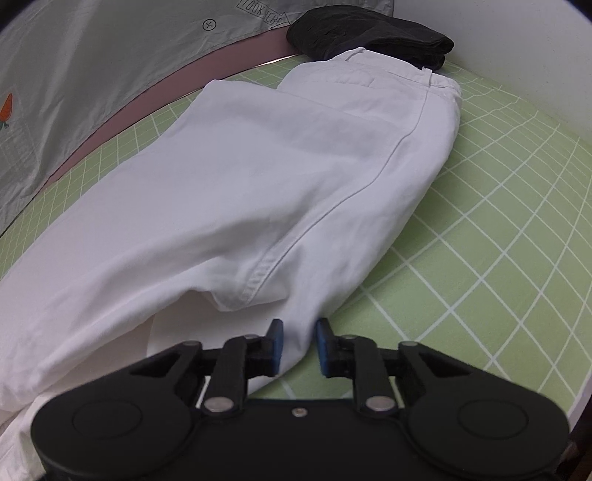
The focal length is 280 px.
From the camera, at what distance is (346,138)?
0.670 ft

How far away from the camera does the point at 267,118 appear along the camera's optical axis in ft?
0.810

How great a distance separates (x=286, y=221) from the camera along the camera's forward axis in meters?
0.175

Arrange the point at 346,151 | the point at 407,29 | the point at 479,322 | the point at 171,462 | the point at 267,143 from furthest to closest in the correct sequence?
1. the point at 407,29
2. the point at 267,143
3. the point at 346,151
4. the point at 479,322
5. the point at 171,462

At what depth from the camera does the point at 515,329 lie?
151mm

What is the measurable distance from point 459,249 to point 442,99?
0.150 metres

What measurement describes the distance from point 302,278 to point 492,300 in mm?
140

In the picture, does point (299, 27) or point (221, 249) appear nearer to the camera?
point (221, 249)

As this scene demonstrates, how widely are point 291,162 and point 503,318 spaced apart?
20.9 centimetres

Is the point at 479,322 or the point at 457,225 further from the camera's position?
the point at 457,225

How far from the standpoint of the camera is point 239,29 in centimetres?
42.4

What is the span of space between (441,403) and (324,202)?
0.147m

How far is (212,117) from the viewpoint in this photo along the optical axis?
0.286 meters

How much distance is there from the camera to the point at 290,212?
176 millimetres

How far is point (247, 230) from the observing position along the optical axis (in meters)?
0.167

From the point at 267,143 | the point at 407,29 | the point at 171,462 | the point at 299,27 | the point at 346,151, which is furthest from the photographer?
the point at 299,27

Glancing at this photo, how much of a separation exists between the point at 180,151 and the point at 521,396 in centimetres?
35.0

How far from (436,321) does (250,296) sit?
0.121 m

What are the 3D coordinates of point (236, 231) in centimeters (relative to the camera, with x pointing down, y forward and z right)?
(-1.6, 16.5, -4.0)

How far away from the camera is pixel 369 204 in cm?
17.3

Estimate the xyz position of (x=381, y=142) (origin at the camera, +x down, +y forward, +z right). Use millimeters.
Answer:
(-87, 192, 60)

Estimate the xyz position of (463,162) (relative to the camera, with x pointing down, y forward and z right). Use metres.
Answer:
(-0.101, 0.247, 0.171)

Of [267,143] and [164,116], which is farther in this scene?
[164,116]
